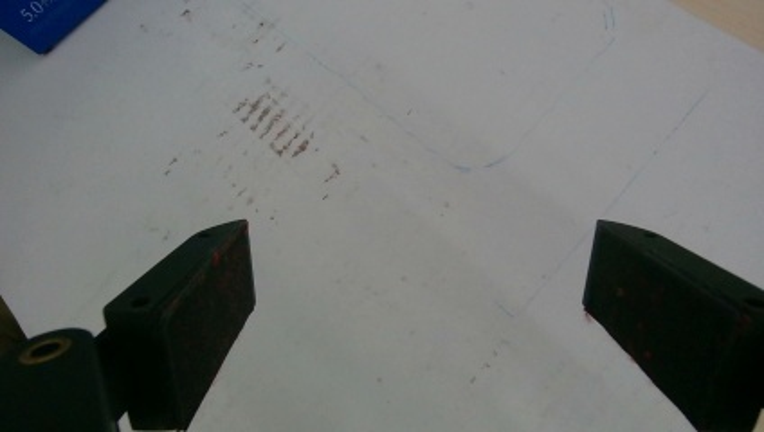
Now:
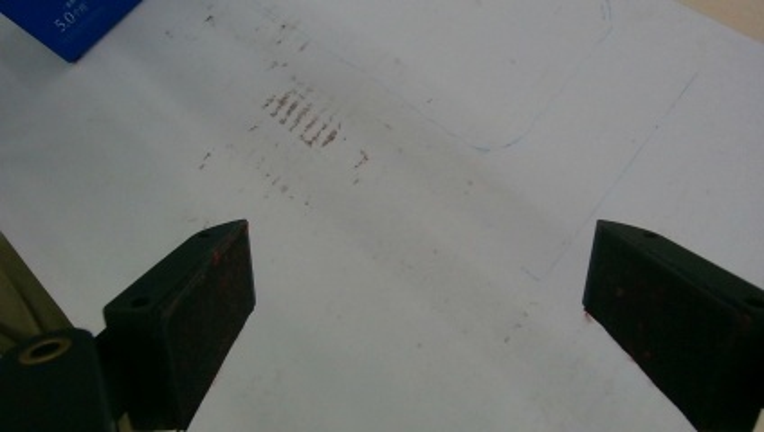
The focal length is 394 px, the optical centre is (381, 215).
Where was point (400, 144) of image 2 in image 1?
[375, 159]
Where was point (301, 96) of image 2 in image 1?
[275, 101]
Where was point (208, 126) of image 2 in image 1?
[176, 130]
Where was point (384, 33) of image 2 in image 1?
[367, 35]
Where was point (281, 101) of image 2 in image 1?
[254, 106]
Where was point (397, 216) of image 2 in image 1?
[366, 238]
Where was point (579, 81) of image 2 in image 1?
[574, 97]
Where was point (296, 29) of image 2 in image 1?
[275, 28]
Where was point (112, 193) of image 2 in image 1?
[74, 196]
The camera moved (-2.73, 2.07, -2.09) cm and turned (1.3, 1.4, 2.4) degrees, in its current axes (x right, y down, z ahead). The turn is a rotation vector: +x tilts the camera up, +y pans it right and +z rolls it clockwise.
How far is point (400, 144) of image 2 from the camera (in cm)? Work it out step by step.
Same point in image 1: (375, 159)
Lens distortion: small
With the camera's turn undone = (375, 159) rotated by (-1.3, -1.4, -2.4) degrees = (363, 169)
Disparity in x = 363 − 400 = -37 px
Pixels from centre = 363 − 381 = -18 px
Depth = (focal length × move right − pixels from centre × move ahead) ÷ disparity = (394 × (-2.73) − (-18) × (-2.09)) ÷ (-37) = (-1075.62 − 37.62) ÷ (-37) = -1113.24 ÷ (-37) = 30.1 cm
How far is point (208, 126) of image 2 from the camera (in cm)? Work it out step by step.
Same point in image 1: (176, 130)
Lens distortion: small
With the camera's turn undone = (176, 130) rotated by (-1.3, -1.4, -2.4) degrees = (161, 147)
Disparity in x = 161 − 208 = -47 px
Pixels from centre = 161 − 381 = -220 px
Depth = (focal length × move right − pixels from centre × move ahead) ÷ disparity = (394 × (-2.73) − (-220) × (-2.09)) ÷ (-47) = (-1075.62 − 459.8) ÷ (-47) = -1535.42 ÷ (-47) = 32.7 cm
